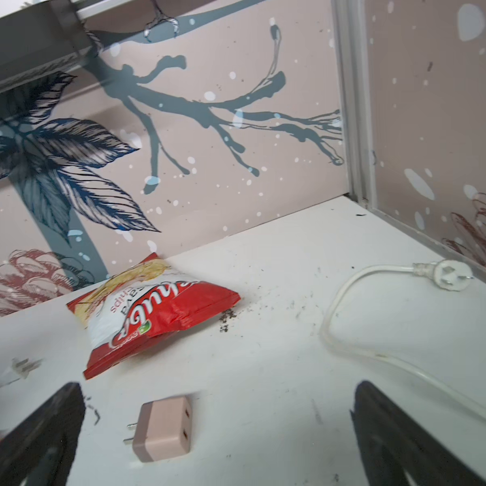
* **the beige-pink adapter lateral offset from jaws:** Left: 5 cm
* **Gripper-view vertical move to the beige-pink adapter:** Down
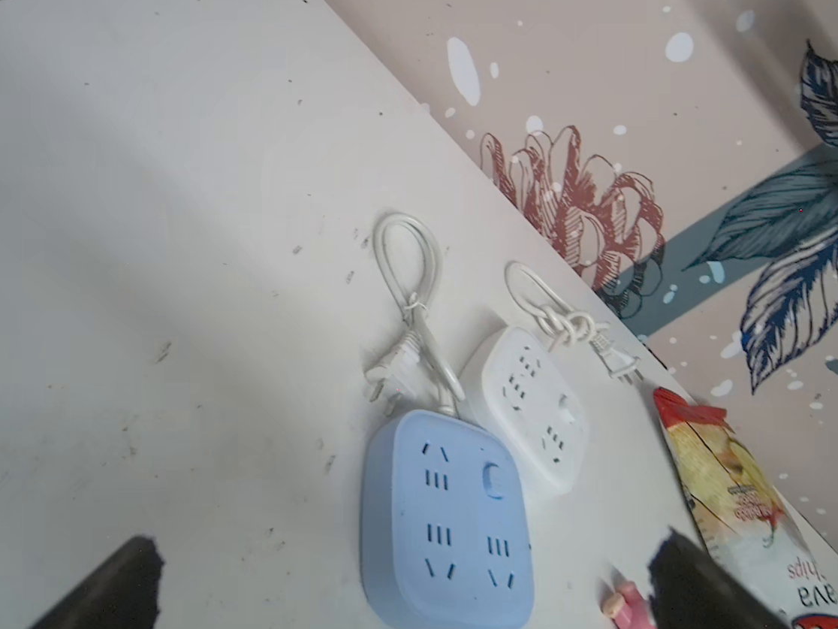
* **the white socket block lateral offset from jaws:** Right: 9 cm
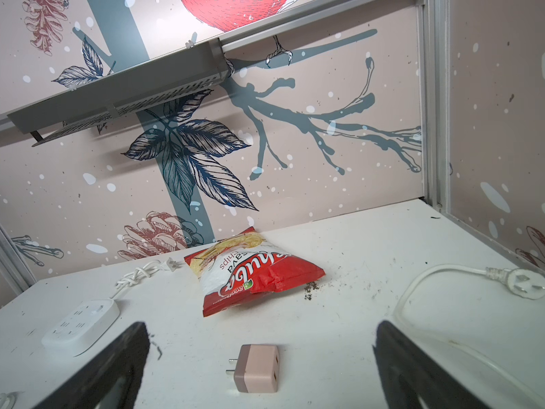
* **the white corded plug @ [515, 281] lateral offset from jaws:** Right: 31 cm
